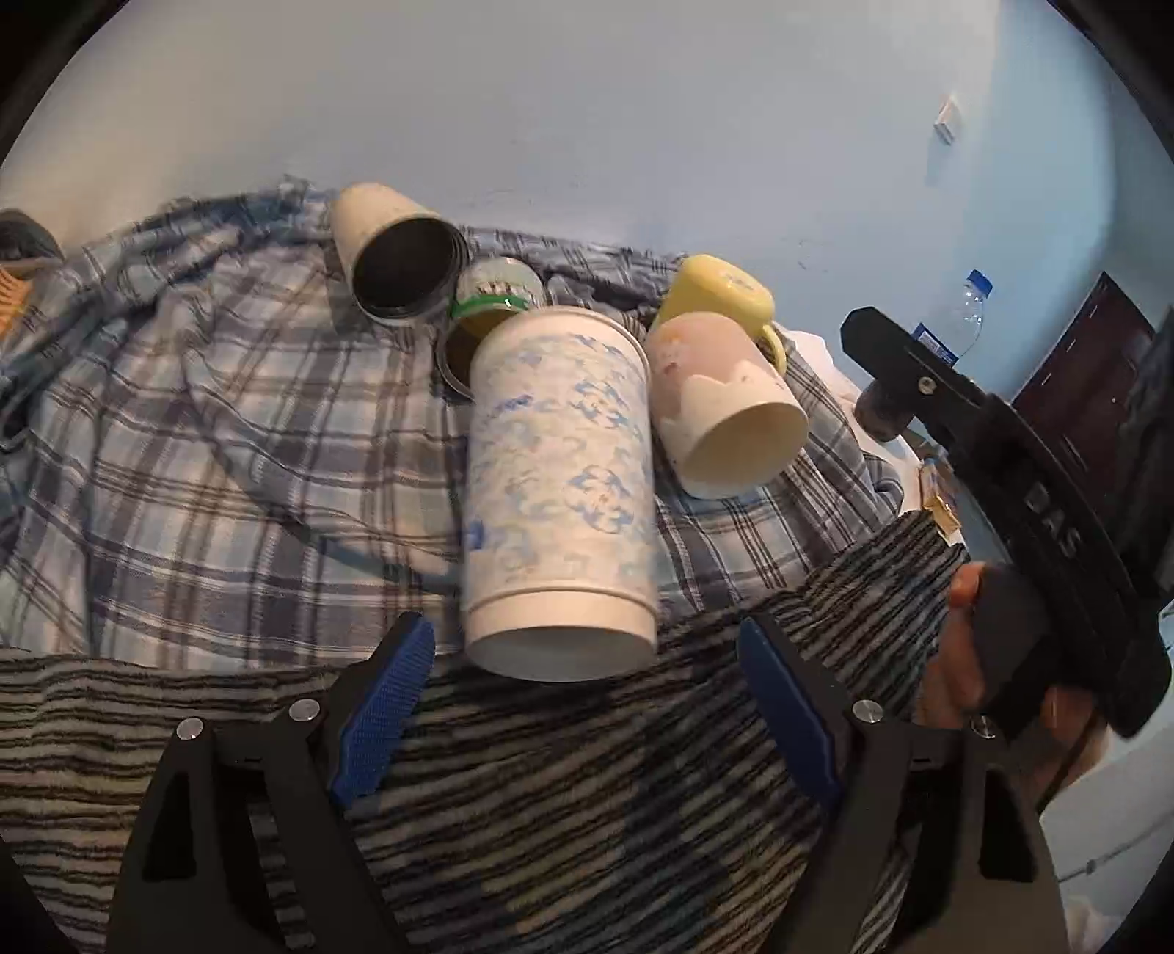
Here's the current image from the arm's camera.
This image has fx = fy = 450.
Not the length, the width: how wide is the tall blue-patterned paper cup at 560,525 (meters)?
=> Best guess: 0.061 meters.
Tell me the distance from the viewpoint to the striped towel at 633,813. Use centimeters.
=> The camera is 12.1 centimeters from the striped towel at 633,813.
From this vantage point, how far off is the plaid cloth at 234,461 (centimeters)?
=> I'd estimate 16.3 centimeters.
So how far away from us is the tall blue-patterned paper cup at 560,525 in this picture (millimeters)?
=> I'd say 125 millimeters.
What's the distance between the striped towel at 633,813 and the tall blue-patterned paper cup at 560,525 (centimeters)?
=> They're about 9.9 centimeters apart.
